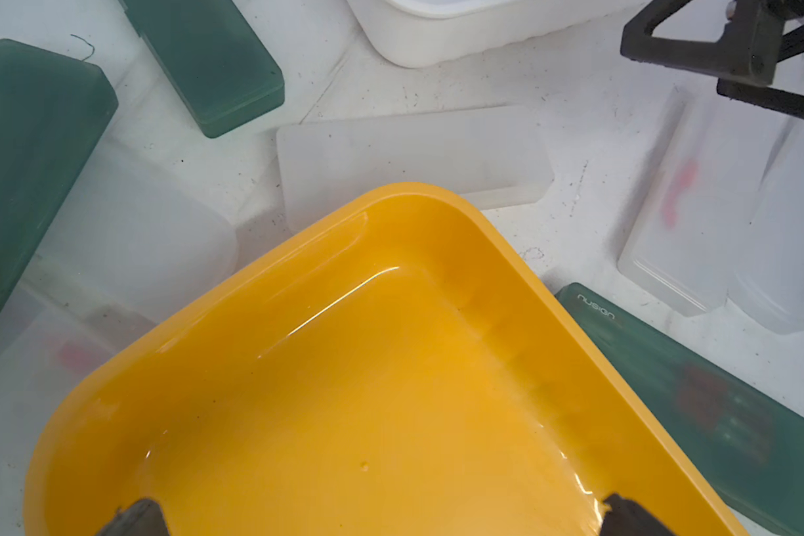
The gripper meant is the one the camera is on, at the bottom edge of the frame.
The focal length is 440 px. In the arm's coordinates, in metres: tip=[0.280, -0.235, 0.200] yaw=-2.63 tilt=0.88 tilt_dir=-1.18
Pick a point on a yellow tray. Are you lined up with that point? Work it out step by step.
Yellow tray: at (377, 429)
Spot straight below the gripper: (351, 495)
Offset right in the picture ≈ 0.014 m
Offset up in the picture ≈ 0.033 m
Picture right, in the arm's axes = (cos(yaw), sin(yaw)) = (cos(-2.63), sin(-2.63)) = (-0.872, -0.490)
Picture up, in the arm's axes = (-sin(yaw), cos(yaw)) = (0.490, -0.872)
Move = offset right × picture right + offset up × picture up = 0.014 × (-0.872, -0.490) + 0.033 × (0.490, -0.872) = (0.004, -0.036) m
Goal = tip + move = (0.280, -0.235) + (0.004, -0.036) = (0.284, -0.271) m
Distance to move = √(0.004² + (-0.036)²) = 0.036 m
Lined up (within 0.02 m)? 0.036 ≥ 0.02, so no
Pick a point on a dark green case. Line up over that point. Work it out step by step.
Dark green case: at (215, 60)
Spot straight below the gripper: (351, 495)
Offset right in the picture ≈ -0.108 m
Offset up in the picture ≈ 0.266 m
Picture right, in the arm's axes = (cos(yaw), sin(yaw)) = (cos(-2.63), sin(-2.63)) = (-0.872, -0.490)
Picture up, in the arm's axes = (-sin(yaw), cos(yaw)) = (0.490, -0.872)
Move = offset right × picture right + offset up × picture up = -0.108 × (-0.872, -0.490) + 0.266 × (0.490, -0.872) = (0.225, -0.179) m
Goal = tip + move = (0.280, -0.235) + (0.225, -0.179) = (0.505, -0.414) m
Distance to move = √(0.225² + (-0.179)²) = 0.288 m
Lined up before moving (within 0.02 m)? 0.288 ≥ 0.02, so no
